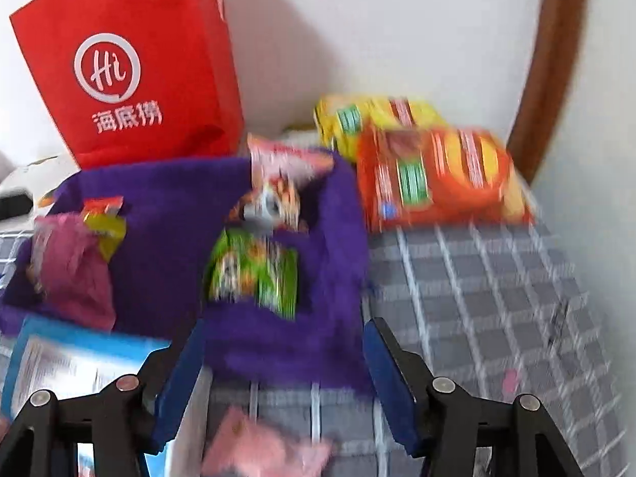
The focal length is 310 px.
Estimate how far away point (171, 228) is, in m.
0.299
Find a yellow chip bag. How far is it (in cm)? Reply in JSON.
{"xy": [341, 117], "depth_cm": 32.6}
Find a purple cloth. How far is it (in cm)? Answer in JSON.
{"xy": [177, 205], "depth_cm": 31.6}
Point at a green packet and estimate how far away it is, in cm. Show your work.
Location: (248, 266)
Edges: (210, 260), (297, 282)
Apparent size = √((297 - 210)² + (282 - 260)²) = 90 px
Actual size ≈ 6.5 cm
Distance from the camera = focal length × actual size / apparent size = 310 × 6.5 / 90 = 22.4 cm
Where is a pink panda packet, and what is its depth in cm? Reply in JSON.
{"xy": [284, 466], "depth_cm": 16.2}
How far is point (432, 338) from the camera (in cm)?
21.0
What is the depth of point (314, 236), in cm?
27.9
